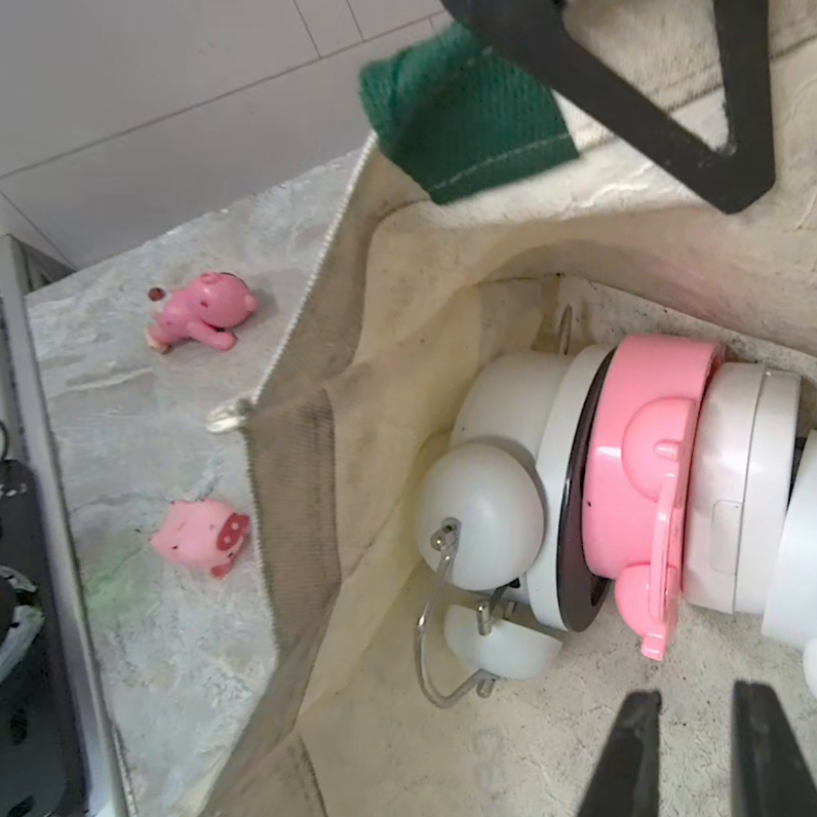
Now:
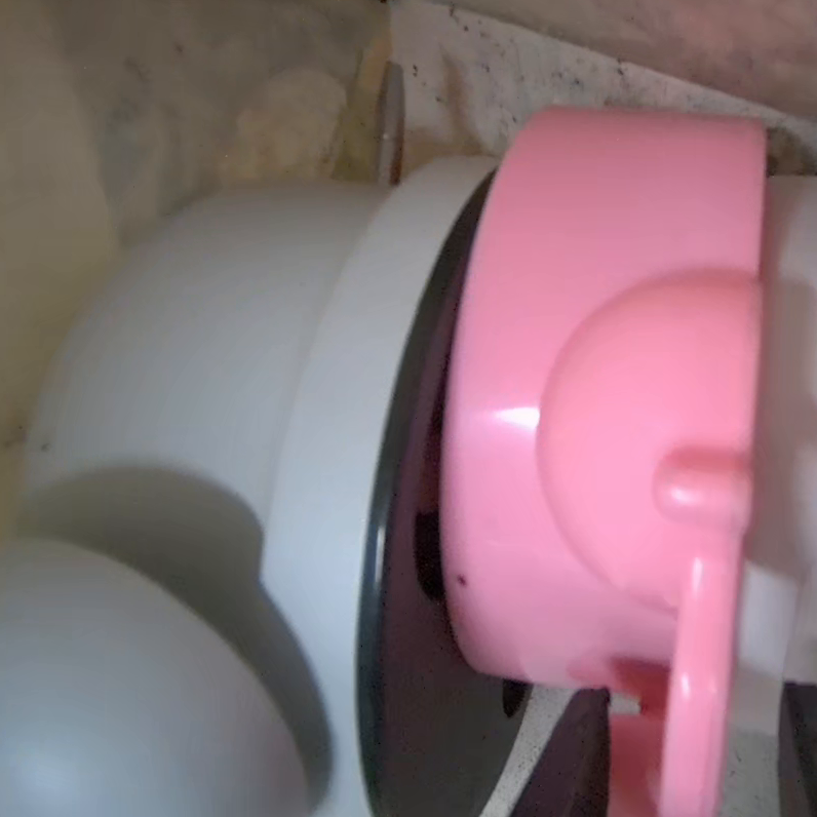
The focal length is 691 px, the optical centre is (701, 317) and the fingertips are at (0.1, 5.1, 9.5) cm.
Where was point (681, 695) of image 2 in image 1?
[660, 521]
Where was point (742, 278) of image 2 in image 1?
[690, 399]
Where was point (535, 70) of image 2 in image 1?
[625, 308]
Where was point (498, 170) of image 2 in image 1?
[615, 350]
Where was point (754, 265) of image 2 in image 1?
[699, 396]
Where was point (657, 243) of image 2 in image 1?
[664, 386]
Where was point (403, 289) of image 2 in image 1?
[586, 386]
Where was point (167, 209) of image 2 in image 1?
[492, 358]
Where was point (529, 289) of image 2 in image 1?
[619, 401]
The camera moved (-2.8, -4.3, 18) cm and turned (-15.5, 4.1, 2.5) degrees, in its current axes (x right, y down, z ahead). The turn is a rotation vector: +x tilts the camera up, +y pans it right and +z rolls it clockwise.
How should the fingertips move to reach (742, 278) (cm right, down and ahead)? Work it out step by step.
In image 1: (690, 399)
Lens distortion: small
Without the rotation = (690, 399) rotated by (15.5, -4.1, -2.5) degrees = (639, 212)
Disparity in x = 639 - 742 = -103 px
Pixels from centre = 639 - 701 = -62 px
Depth = (focal length · move right - pixels from centre · move ahead) / disparity = (691 · (-2.8) - (-62) · 18) / (-103) = (-1934.8 - (-1116)) / (-103) = -818.8 / (-103) = 7.9 cm
Right of the camera = (x - centre x) · depth / focal length = (742 - 701) · 7.9 / 691 = 0.5 cm
Down from the camera = (y - centre y) · depth / focal length = (278 - 317) · 7.9 / 691 = -0.4 cm
From the fingertips = (right, down, depth) - fingertips = (0.5, -0.4, 7.9) - (0.1, 5.1, 9.5) = (0.4, -5.5, -1.6) cm
Between the fingers? no
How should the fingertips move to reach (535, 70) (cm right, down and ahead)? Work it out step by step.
In image 1: (625, 308)
Lens distortion: small, but non-square pixels can throw off triangulation
Depth ≈ 17.3 cm
Right of the camera ≈ -4.2 cm
Down from the camera ≈ -5.8 cm
From the fingertips = (right, down, depth) - fingertips = (-4.2, -5.8, 17.3) - (0.1, 5.1, 9.5) = (-4.3, -10.9, 7.8) cm
Between the fingers? no
